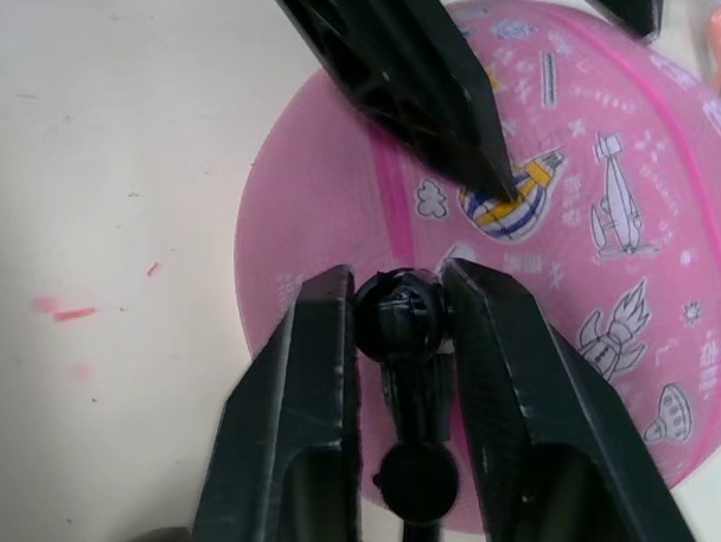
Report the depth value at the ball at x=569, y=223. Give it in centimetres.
11.8 cm
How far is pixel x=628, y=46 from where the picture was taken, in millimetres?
134 mm
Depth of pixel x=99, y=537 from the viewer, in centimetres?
19.4 cm
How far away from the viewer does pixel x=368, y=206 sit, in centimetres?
12.9 cm
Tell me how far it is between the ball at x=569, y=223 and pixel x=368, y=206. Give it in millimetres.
45 mm
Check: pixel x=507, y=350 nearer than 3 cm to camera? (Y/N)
N
